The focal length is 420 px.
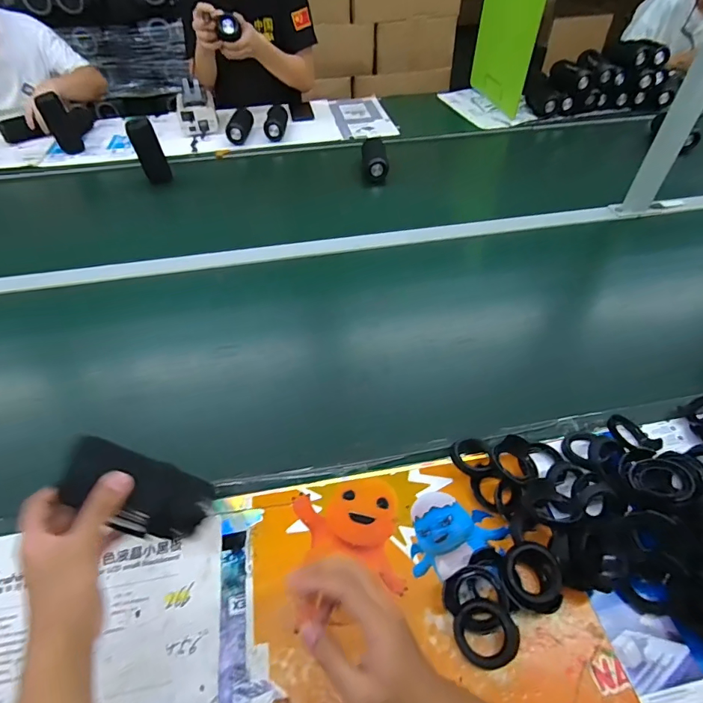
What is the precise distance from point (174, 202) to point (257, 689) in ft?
4.678

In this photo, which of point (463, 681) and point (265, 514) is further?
point (265, 514)

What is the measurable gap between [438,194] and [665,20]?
1263mm

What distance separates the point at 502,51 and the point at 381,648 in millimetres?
1728

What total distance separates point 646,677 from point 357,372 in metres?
0.677

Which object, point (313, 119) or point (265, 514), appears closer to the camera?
point (265, 514)

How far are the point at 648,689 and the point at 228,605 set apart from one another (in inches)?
17.32

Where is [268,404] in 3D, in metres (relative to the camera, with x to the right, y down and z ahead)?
(-0.193, 0.124, 0.975)

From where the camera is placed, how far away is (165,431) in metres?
0.872

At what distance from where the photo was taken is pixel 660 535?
1.622 ft

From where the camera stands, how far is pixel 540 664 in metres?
0.433

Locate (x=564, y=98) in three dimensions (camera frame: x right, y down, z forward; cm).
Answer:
(71.0, -84.4, 140.7)

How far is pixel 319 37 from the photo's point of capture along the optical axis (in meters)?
2.285

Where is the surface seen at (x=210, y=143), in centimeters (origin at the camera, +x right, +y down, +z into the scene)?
(-44.0, -65.0, 131.7)

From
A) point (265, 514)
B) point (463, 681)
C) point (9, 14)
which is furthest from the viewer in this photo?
point (9, 14)

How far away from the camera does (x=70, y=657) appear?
336 mm

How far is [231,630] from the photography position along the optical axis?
0.456m

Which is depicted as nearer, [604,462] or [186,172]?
[604,462]

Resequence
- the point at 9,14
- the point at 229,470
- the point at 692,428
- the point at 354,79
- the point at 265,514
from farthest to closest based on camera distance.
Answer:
the point at 354,79 > the point at 9,14 > the point at 229,470 > the point at 692,428 > the point at 265,514

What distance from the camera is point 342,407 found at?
3.194ft

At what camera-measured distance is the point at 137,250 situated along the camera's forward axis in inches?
57.92

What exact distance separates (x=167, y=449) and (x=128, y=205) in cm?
93.4

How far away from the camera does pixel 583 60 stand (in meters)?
1.390
